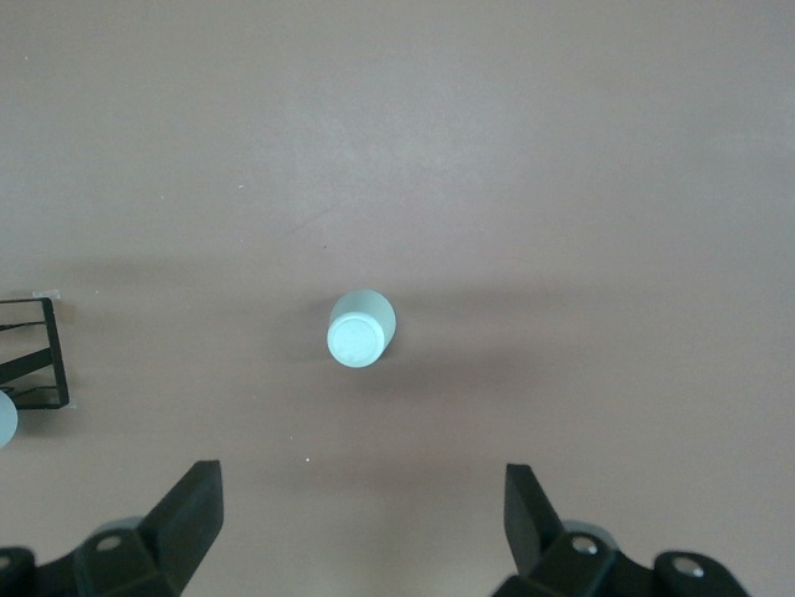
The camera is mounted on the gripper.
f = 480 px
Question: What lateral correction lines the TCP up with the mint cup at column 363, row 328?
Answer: left by 2.2 cm

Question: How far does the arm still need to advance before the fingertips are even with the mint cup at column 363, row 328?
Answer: 29.2 cm

